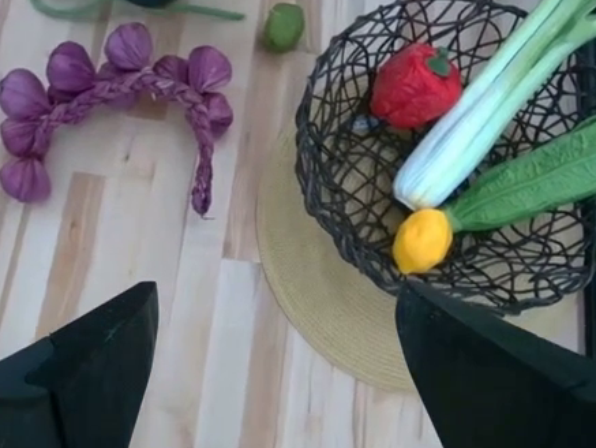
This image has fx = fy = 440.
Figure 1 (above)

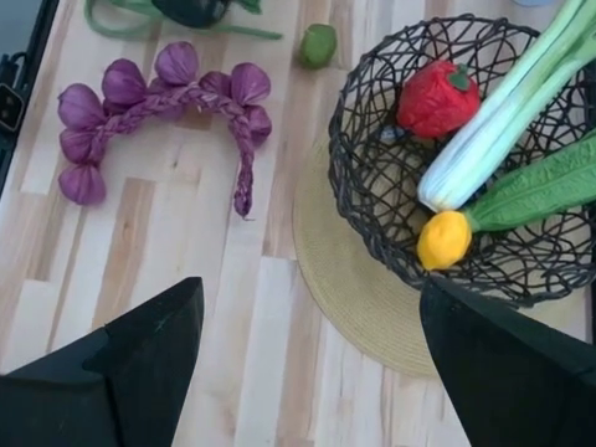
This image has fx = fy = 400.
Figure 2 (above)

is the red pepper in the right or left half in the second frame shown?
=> Right.
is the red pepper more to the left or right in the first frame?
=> Right.
